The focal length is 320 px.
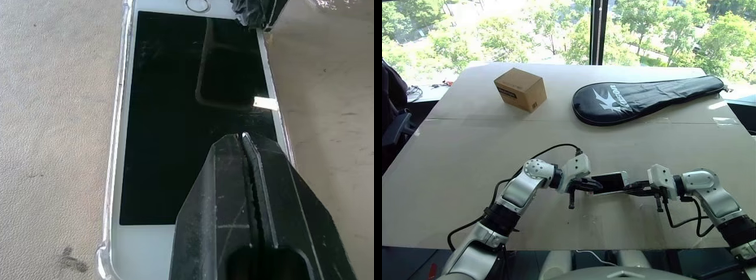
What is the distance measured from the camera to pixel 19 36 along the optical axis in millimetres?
135

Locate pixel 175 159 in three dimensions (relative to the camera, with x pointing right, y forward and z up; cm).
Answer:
(-0.4, 10.5, -0.6)

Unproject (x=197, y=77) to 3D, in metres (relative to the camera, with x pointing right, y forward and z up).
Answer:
(0.004, 0.124, 0.024)

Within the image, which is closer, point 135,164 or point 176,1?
point 135,164

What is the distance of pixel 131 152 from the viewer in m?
0.105

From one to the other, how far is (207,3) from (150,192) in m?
0.093

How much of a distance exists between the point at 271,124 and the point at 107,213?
0.063m

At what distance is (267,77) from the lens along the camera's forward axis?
126 mm

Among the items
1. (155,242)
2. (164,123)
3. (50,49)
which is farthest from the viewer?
(50,49)

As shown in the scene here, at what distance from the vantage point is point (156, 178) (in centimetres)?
10.1

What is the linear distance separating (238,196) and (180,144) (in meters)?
0.047

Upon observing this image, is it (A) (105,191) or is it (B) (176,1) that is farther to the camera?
(B) (176,1)

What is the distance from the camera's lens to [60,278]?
9.0 centimetres

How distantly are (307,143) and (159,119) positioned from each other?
0.057m

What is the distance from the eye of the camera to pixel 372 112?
0.429 ft

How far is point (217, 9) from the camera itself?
0.142 metres

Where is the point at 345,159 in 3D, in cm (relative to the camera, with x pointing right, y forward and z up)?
(6.0, 11.8, -0.7)

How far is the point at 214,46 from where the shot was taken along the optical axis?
132mm

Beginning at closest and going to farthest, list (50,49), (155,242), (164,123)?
(155,242) → (164,123) → (50,49)

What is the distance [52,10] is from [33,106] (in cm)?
5.3

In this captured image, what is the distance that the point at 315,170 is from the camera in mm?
115

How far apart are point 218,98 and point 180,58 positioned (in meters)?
0.023

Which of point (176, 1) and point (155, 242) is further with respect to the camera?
point (176, 1)
